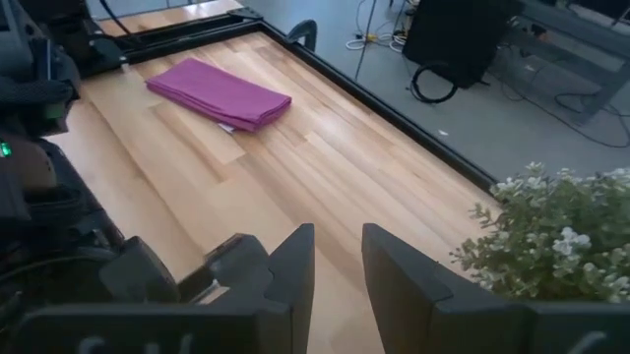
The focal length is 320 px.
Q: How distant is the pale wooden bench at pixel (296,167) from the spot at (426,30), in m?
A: I get 2.247 metres.
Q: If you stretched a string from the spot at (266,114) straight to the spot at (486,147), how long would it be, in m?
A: Around 1.848 metres, point to point.
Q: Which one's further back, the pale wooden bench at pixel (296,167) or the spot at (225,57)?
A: The spot at (225,57), by depth.
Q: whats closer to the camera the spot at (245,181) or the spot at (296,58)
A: That's the spot at (245,181).
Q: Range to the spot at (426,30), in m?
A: 2.281 metres from the camera.
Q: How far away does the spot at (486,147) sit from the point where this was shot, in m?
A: The spot at (486,147) sits about 1.955 metres away.
